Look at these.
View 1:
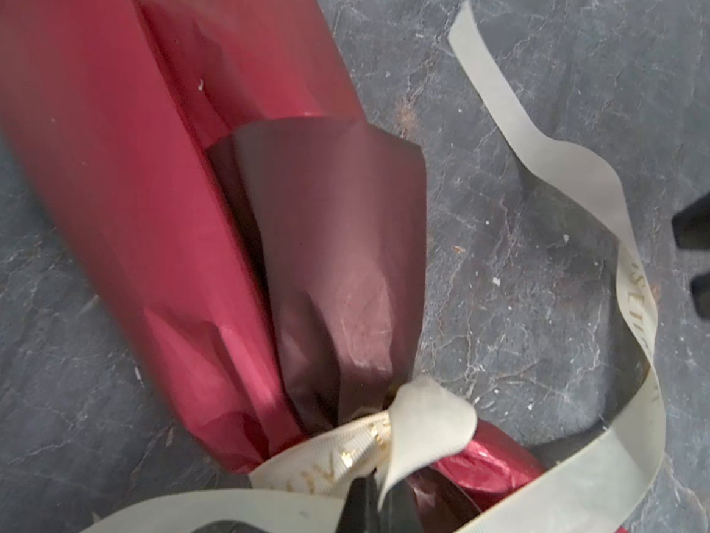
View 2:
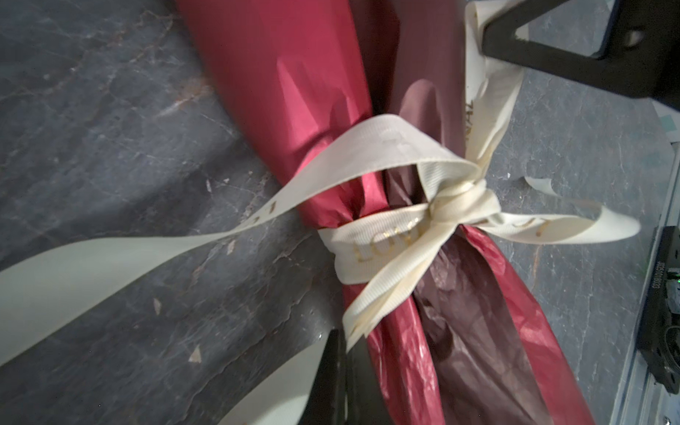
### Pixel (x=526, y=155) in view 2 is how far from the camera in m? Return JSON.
{"estimate_m": 0.219}

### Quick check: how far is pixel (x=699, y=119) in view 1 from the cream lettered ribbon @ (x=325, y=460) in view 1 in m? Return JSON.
{"estimate_m": 0.334}

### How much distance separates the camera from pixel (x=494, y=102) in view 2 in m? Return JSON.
{"estimate_m": 0.135}

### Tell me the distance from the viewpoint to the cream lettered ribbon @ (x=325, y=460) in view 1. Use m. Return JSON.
{"estimate_m": 0.121}

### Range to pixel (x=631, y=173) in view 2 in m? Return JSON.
{"estimate_m": 0.311}

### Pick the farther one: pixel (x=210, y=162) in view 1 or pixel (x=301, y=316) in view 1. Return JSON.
{"estimate": "pixel (x=210, y=162) in view 1"}

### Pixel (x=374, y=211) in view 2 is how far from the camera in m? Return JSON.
{"estimate_m": 0.102}

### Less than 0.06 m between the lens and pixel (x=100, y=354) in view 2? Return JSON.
{"estimate": false}

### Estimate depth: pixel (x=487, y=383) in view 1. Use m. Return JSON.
{"estimate_m": 0.190}

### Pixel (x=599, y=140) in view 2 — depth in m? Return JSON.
{"estimate_m": 0.286}

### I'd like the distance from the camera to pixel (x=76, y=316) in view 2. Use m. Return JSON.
{"estimate_m": 0.092}

